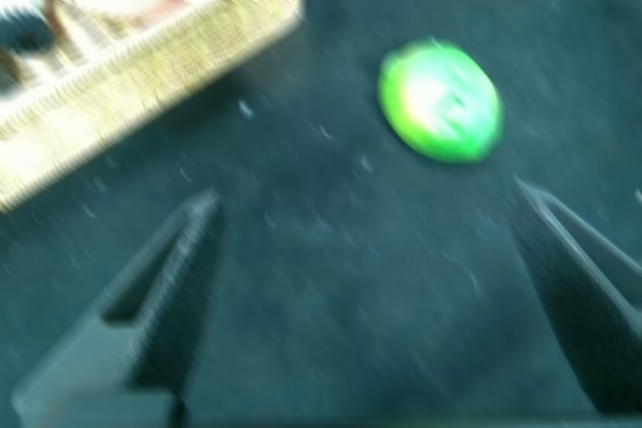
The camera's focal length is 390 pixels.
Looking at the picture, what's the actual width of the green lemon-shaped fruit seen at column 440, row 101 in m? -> 0.075
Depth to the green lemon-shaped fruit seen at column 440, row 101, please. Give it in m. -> 0.230
